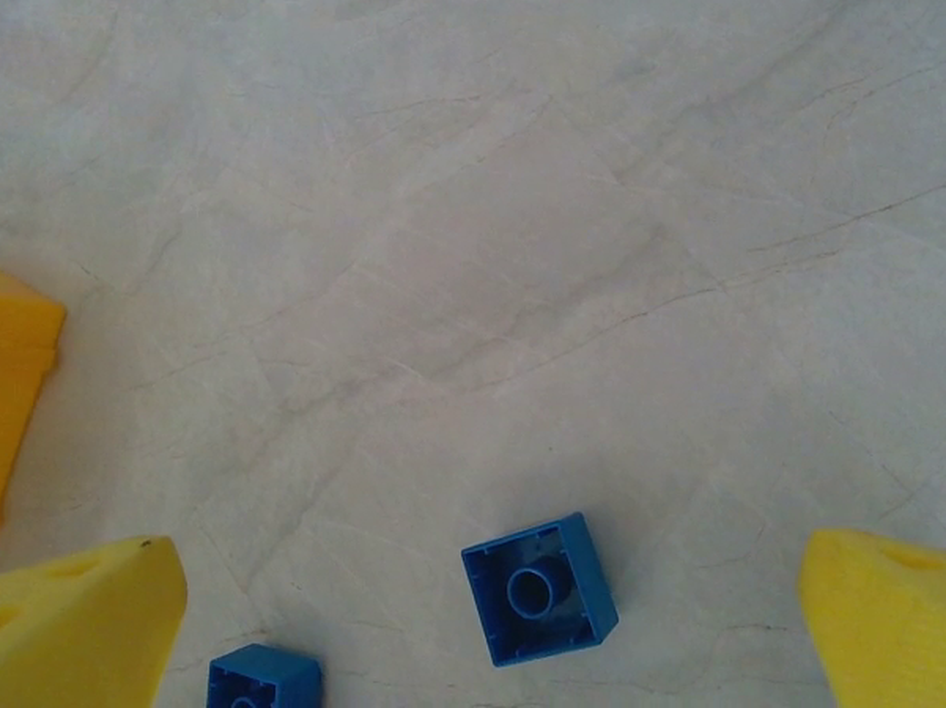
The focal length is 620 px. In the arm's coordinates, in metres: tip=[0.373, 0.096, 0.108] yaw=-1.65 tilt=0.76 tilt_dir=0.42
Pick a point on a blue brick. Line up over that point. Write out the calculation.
Blue brick: at (537, 581)
Where the gripper would land: (627, 510)
Gap right in the picture ≈ -0.025 m
Gap up in the picture ≈ -0.020 m
Picture right, in the arm's axes = (cos(yaw), sin(yaw)) = (cos(-1.65), sin(-1.65)) = (-0.079, -0.997)
Picture up, in the arm's axes = (-sin(yaw), cos(yaw)) = (0.997, -0.079)
Move = gap right × picture right + gap up × picture up = -0.025 × (-0.079, -0.997) + (-0.020) × (0.997, -0.079) = (-0.018, 0.027) m
Goal = tip + move = (0.373, 0.096) + (-0.018, 0.027) = (0.355, 0.123) m
Length of the move = √((-0.018)² + 0.027²) = 0.032 m
Lined up before moving (within 0.02 m)? 0.032 ≥ 0.02, so no
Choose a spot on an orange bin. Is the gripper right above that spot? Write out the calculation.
Orange bin: at (22, 323)
Where the gripper would land: (627, 510)
Gap right in the picture ≈ -0.280 m
Gap up in the picture ≈ 0.080 m
Picture right, in the arm's axes = (cos(yaw), sin(yaw)) = (cos(-1.65), sin(-1.65)) = (-0.079, -0.997)
Picture up, in the arm's axes = (-sin(yaw), cos(yaw)) = (0.997, -0.079)
Move = gap right × picture right + gap up × picture up = -0.280 × (-0.079, -0.997) + 0.080 × (0.997, -0.079) = (0.102, 0.273) m
Goal = tip + move = (0.373, 0.096) + (0.102, 0.273) = (0.475, 0.369) m
Length of the move = √(0.102² + 0.273²) = 0.291 m
Lined up (within 0.02 m)? 0.291 ≥ 0.02, so no
